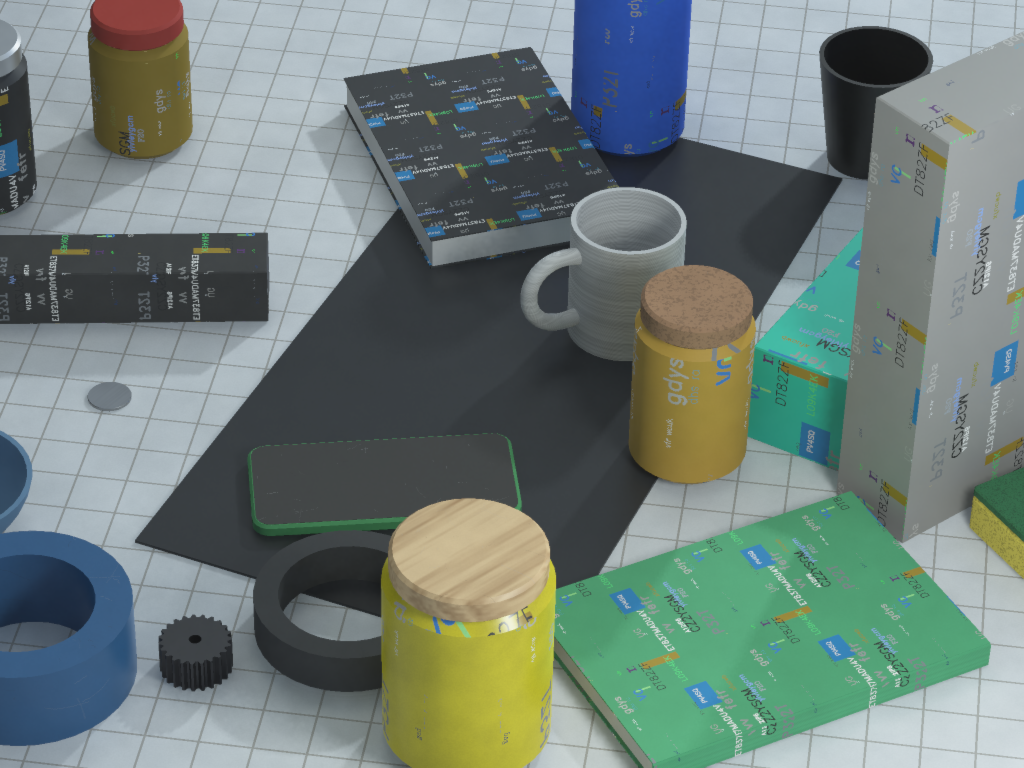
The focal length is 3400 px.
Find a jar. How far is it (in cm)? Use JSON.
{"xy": [467, 637], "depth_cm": 167.0}
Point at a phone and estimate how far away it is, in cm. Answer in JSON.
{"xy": [374, 481], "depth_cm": 191.2}
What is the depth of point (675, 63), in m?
2.148
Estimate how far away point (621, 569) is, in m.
1.846
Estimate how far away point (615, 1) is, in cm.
210.8
